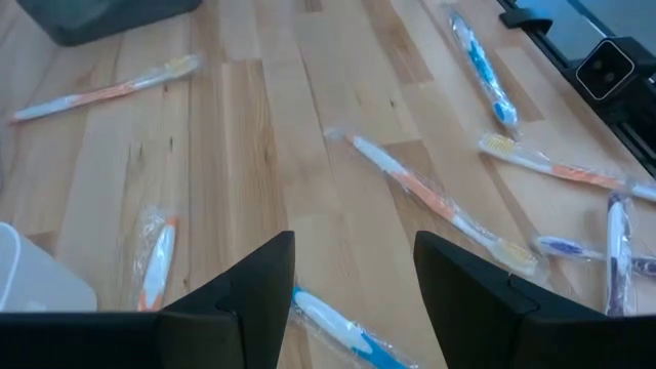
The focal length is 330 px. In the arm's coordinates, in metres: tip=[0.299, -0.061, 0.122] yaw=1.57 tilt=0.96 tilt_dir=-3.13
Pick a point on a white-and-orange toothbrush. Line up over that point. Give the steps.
White-and-orange toothbrush: at (186, 65)
Where the gripper would land: (350, 329)
Error right in the image: about -0.164 m
Error up in the image: about 0.258 m
Image right, in the arm's axes = (cos(yaw), sin(yaw)) = (cos(1.57), sin(1.57)) = (0.001, 1.000)
Image up, in the arm's axes = (-sin(yaw), cos(yaw)) = (-1.000, 0.001)
Move = error right * image right + error up * image up = -0.164 * (0.001, 1.000) + 0.258 * (-1.000, 0.001) = (-0.258, -0.164) m
Target = tip + move = (0.299, -0.061) + (-0.258, -0.164) = (0.041, -0.225) m
Distance to move = sqrt((-0.258)^2 + (-0.164)^2) = 0.306 m
Lined up to begin with (within 0.02 m)? 0.306 >= 0.02, so no
